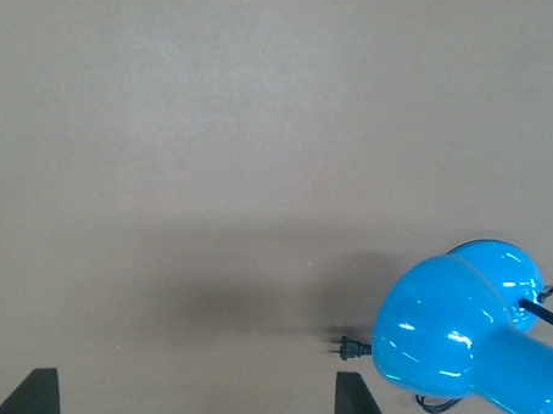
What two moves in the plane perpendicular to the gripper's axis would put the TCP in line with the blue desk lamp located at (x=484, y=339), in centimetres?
It's 18.1cm right and 4.4cm down.

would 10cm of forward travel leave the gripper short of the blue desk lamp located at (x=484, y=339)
yes

